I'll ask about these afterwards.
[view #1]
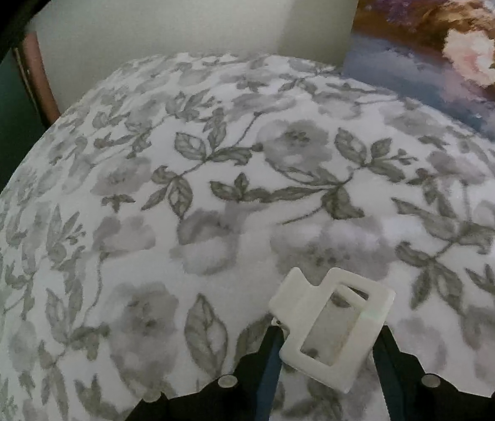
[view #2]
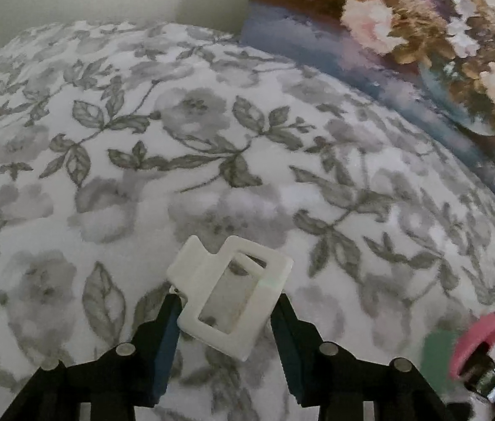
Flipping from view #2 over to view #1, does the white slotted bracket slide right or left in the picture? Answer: right
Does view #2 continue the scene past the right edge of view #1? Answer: yes
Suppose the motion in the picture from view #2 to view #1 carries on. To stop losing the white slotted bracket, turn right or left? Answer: right
